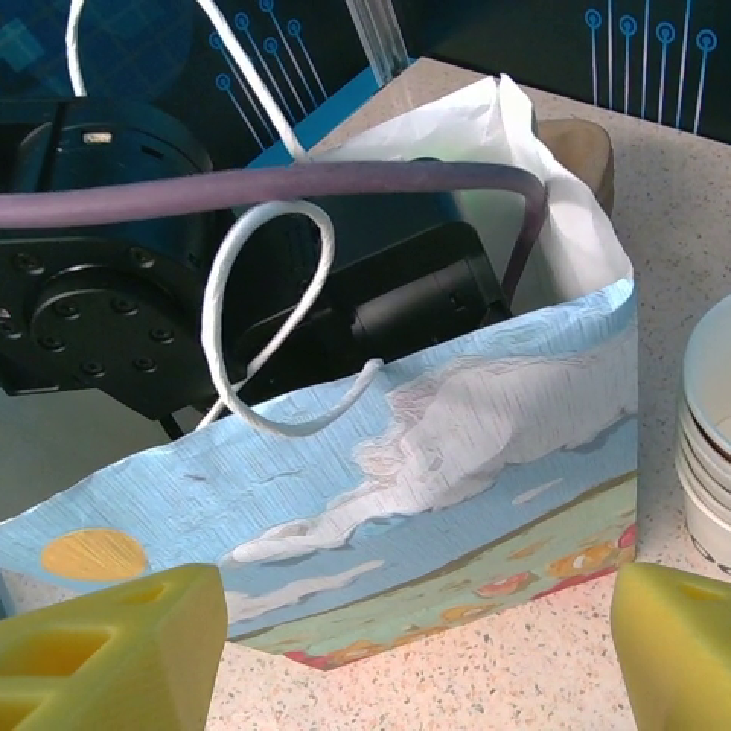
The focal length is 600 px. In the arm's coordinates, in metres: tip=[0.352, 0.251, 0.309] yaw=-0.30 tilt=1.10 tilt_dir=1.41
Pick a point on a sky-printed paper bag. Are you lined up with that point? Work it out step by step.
Sky-printed paper bag: pixel (422, 459)
Spot straight below the gripper: below the image
Error right in the image ~ -0.018 m
Error up in the image ~ 0.062 m
Image right, in the arm's axes = (cos(yaw), sin(yaw)) = (cos(-0.30), sin(-0.30)) = (0.955, -0.296)
Image up, in the arm's axes = (-sin(yaw), cos(yaw)) = (0.296, 0.955)
Move = error right * image right + error up * image up = -0.018 * (0.955, -0.296) + 0.062 * (0.296, 0.955) = (0.001, 0.065) m
Goal = tip + move = (0.352, 0.251) + (0.001, 0.065) = (0.353, 0.316) m
Distance to move = sqrt(0.001**2 + 0.065**2) = 0.065 m
Lined up (within 0.02 m)? 0.065 >= 0.02, so no
